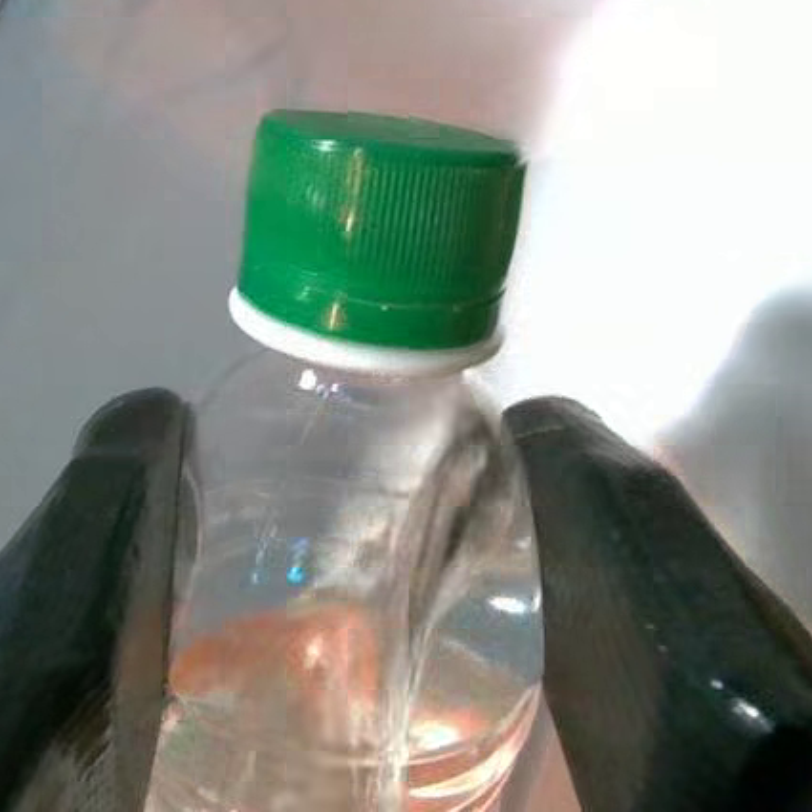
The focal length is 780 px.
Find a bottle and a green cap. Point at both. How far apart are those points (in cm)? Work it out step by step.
Bottle: at (352, 281), depth ≈ 7.2 cm
Green cap: at (383, 220), depth ≈ 7.0 cm
Difference in the image plane ≈ 0.6 cm
Depth difference = 7.2 − 7.0 = 0.2 cm
Total distance = √(difference in the image plane² + depth difference²) = √(0.6² + 0.2²) = 0.6 cm
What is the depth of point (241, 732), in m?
0.091
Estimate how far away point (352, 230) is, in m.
0.070
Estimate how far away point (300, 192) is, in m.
0.071
